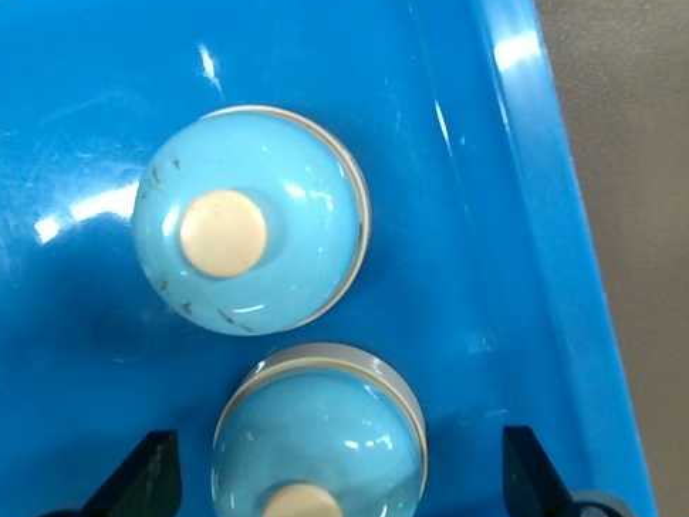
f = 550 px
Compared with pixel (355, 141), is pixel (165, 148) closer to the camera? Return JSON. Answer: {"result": true}
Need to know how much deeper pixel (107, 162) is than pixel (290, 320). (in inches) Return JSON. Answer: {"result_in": 1.1}
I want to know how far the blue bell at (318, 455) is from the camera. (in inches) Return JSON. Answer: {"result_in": 5.3}
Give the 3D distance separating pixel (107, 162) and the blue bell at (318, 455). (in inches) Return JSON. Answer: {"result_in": 4.1}
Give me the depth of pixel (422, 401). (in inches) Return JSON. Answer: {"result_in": 6.7}
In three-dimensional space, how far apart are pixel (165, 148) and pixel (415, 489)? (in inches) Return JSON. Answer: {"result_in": 4.2}
